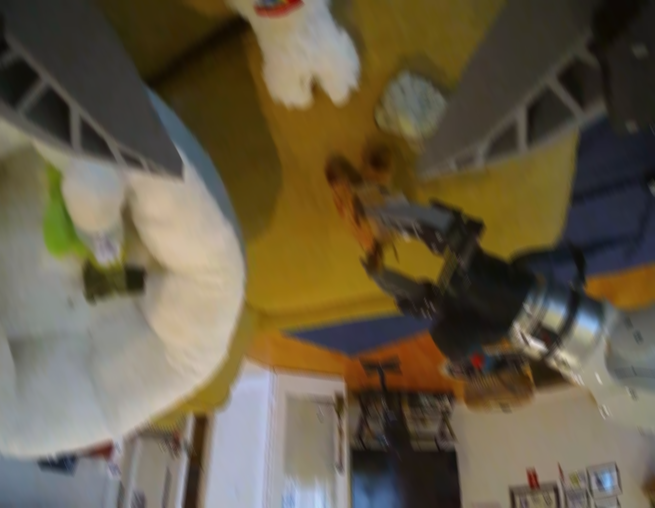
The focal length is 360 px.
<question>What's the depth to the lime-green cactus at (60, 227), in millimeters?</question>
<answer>About 316 mm</answer>
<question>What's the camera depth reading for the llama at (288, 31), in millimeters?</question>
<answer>About 280 mm</answer>
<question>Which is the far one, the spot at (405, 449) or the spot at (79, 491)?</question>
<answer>The spot at (405, 449)</answer>
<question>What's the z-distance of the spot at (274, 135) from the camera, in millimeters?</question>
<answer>About 406 mm</answer>
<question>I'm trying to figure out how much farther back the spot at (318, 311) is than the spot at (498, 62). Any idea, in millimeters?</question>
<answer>About 824 mm</answer>
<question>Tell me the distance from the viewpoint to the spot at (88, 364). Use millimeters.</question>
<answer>About 433 mm</answer>
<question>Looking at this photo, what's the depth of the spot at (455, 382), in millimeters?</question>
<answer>About 4010 mm</answer>
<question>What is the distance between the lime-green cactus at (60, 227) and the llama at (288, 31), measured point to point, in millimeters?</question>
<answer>About 284 mm</answer>
